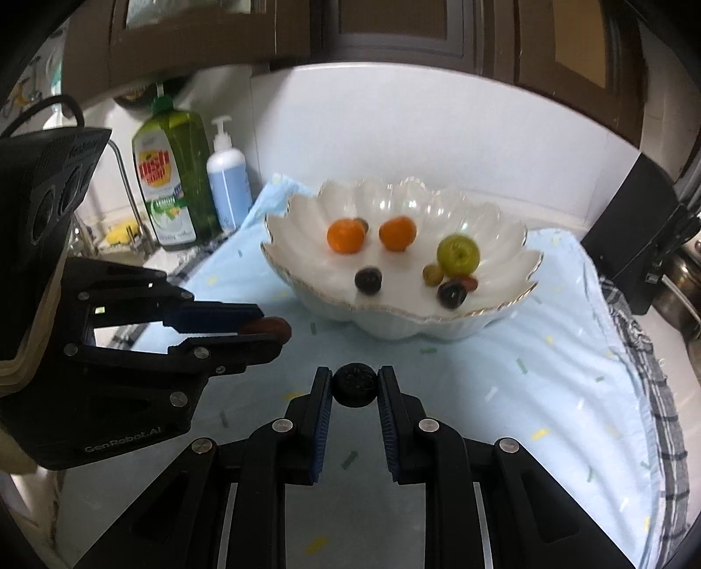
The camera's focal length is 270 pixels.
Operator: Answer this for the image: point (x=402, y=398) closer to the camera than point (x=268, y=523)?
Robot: no
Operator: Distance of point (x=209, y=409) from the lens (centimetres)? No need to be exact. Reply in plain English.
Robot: Depth: 18 centimeters.
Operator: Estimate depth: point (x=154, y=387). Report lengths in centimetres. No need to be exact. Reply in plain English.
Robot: Its depth is about 8 centimeters.
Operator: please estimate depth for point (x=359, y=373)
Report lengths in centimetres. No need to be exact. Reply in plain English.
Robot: Somewhere near 12 centimeters.
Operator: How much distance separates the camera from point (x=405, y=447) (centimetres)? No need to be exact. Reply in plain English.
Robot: Roughly 7 centimeters.
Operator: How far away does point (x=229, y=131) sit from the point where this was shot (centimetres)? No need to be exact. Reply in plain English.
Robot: Roughly 33 centimeters from the viewpoint.
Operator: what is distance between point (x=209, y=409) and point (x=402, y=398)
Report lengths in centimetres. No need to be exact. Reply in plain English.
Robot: My estimate is 16 centimeters.
